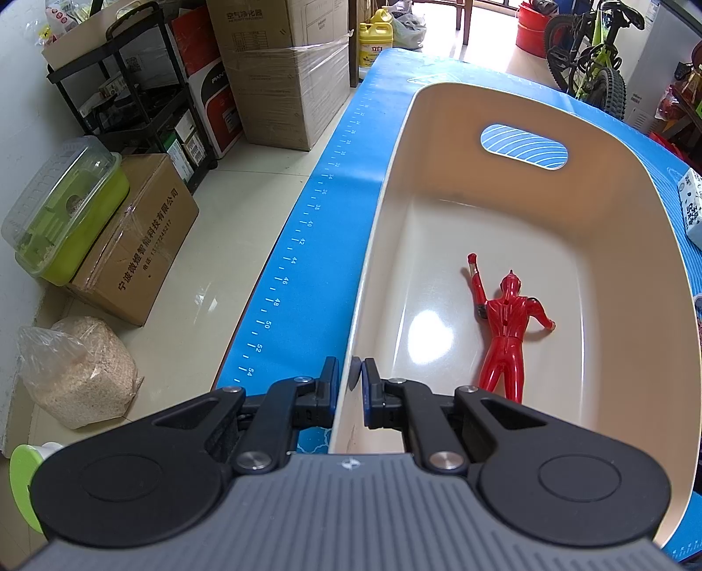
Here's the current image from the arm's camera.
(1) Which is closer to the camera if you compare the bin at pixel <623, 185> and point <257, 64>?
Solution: That's the bin at pixel <623, 185>.
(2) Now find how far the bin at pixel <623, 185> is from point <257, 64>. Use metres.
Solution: Close to 0.847 m.
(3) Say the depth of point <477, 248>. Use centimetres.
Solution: Estimated at 26.2 cm.
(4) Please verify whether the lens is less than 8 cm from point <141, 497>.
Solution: yes
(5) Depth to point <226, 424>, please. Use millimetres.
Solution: Maybe 71 mm.
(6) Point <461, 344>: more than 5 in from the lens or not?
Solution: yes
